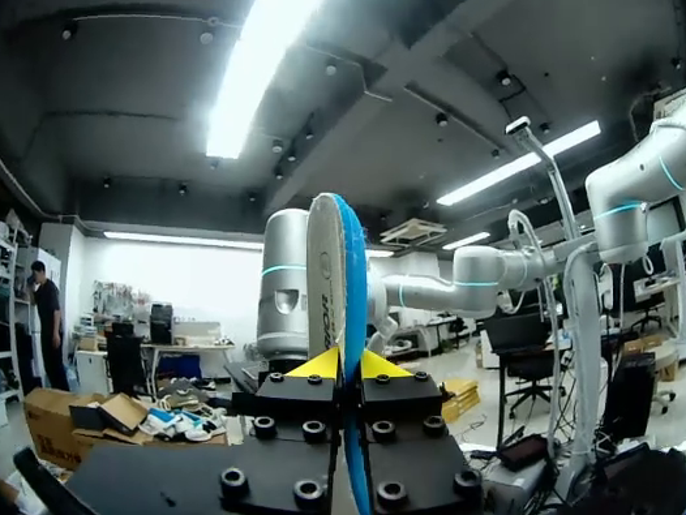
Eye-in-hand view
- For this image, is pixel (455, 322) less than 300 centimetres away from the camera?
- Nope.
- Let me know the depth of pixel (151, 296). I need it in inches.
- About 151.5 inches.
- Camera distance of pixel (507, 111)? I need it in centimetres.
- About 273.7 centimetres.
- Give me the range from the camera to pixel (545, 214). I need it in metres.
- About 4.607 metres.
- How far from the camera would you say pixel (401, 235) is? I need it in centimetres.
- About 553.5 centimetres.
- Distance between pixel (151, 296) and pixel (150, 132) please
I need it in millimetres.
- About 2705 millimetres.
